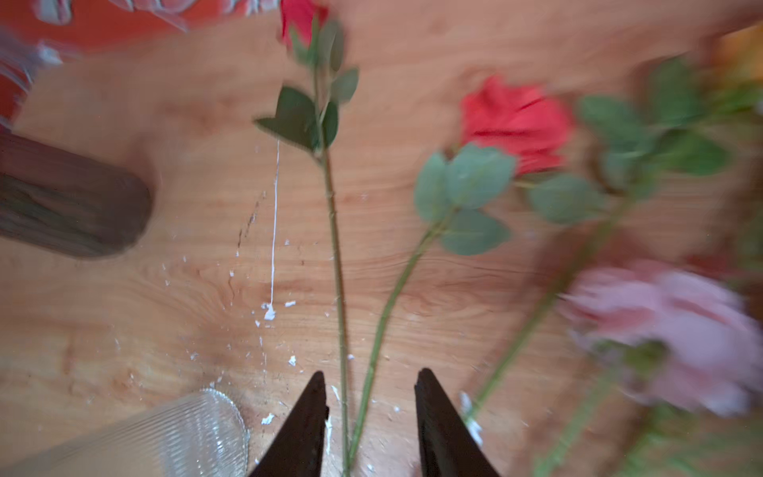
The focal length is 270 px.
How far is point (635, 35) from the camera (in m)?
0.219
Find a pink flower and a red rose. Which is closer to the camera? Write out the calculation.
Pink flower: at (637, 303), depth ≈ 13.8 cm
Red rose: at (518, 121), depth ≈ 17.7 cm
Compare the depths: 13.8 < 17.7
Answer: pink flower
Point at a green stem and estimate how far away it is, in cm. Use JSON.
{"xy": [554, 458], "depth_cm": 16.2}
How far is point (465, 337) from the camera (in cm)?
19.2
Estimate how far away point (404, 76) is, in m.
0.269
